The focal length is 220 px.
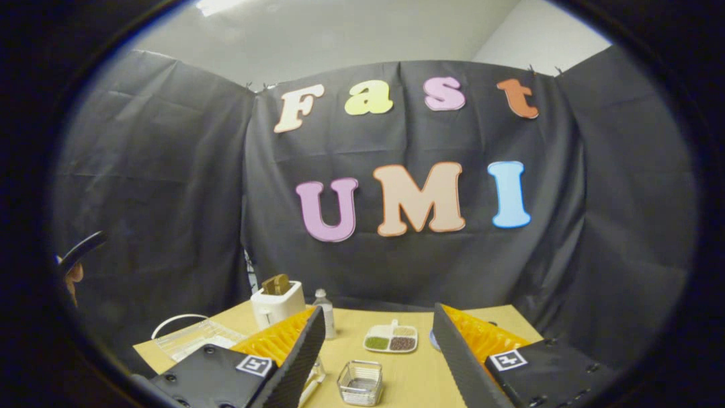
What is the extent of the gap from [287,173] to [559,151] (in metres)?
1.276

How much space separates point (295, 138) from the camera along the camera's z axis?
1044 millimetres

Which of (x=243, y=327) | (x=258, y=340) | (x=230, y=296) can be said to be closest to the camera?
(x=258, y=340)

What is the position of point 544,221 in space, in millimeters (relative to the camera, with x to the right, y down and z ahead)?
(704, 59, 639)

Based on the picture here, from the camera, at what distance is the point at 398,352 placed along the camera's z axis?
0.459 m

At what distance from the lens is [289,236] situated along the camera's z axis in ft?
3.243

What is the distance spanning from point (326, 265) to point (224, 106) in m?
1.167

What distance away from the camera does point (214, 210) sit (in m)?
0.909

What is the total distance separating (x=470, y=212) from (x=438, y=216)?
0.131 metres

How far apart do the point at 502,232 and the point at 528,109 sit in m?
0.697

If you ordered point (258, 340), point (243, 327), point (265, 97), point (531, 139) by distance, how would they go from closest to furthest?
1. point (258, 340)
2. point (243, 327)
3. point (531, 139)
4. point (265, 97)

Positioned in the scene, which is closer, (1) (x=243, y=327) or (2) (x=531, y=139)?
(1) (x=243, y=327)

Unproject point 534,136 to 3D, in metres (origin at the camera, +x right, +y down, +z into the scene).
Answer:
(0.744, -0.369, 0.710)

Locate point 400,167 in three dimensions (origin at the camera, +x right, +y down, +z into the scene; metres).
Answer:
(0.152, -0.173, 0.870)

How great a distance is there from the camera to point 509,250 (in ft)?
2.249

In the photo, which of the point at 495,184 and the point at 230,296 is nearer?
the point at 495,184

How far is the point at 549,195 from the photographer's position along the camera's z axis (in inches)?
25.35

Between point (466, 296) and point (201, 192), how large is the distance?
1.283 m

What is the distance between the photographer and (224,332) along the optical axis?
0.511 m

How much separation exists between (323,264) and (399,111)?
0.855m

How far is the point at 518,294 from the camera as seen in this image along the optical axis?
63.9cm

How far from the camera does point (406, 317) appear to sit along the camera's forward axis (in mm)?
650

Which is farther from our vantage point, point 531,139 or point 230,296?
point 230,296
